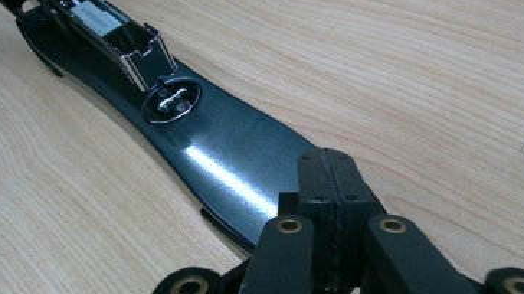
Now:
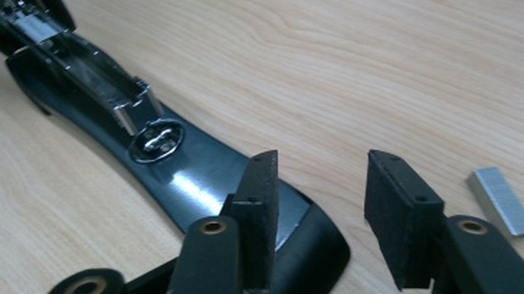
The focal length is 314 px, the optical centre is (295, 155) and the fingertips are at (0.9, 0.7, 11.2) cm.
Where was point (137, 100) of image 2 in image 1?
[147, 49]
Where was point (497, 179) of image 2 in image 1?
out of view
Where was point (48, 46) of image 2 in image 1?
out of view
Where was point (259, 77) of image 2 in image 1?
[283, 33]
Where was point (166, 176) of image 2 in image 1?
[182, 139]
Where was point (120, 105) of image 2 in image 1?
[127, 54]
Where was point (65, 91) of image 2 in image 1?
[76, 50]
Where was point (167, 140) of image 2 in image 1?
[182, 100]
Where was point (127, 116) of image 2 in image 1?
[135, 66]
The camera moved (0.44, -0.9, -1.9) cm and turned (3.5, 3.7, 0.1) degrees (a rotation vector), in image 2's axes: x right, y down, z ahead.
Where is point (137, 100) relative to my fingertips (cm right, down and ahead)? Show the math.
In image 1: (147, 49)
Lens distortion: small
Corrected for the turn = (147, 49) rotated by (-3.5, -3.7, -0.1) degrees = (124, 67)
Parallax in y = 67 − 100 = -33 px
Pixels from centre = 67 − 155 = -88 px
Depth = (focal length × move down − pixels from centre × move ahead) ÷ parallax = (314 × (-0.9) − (-88) × (-1.9)) ÷ (-33) = (-282.6 − 167.2) ÷ (-33) = -449.8 ÷ (-33) = 13.6 cm
Right of the camera = (x − centre x) × depth ÷ focal length = (137 − 295) × 13.6 ÷ 314 = -6.8 cm
Down from the camera = (y − centre y) × depth ÷ focal length = (100 − 155) × 13.6 ÷ 314 = -2.4 cm
From the fingertips = (right, down, depth) − fingertips = (-6.8, -2.4, 13.6) − (0.9, 0.7, 11.2) = (-7.7, -3.1, 2.4) cm
Is that point where the fingertips would close? no
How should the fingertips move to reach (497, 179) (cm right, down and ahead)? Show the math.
In image 1: out of view, so can't triangulate
Depth ≈ 15.0 cm
Right of the camera = (x − centre x) × depth ÷ focal length = (497 − 295) × 15.0 ÷ 314 = 9.6 cm
Down from the camera = (y − centre y) × depth ÷ focal length = (179 − 155) × 15.0 ÷ 314 = 1.1 cm
From the fingertips = (right, down, depth) − fingertips = (9.6, 1.1, 15.0) − (0.9, 0.7, 11.2) = (8.7, 0.4, 3.8) cm
Is that point where the fingertips would close? no
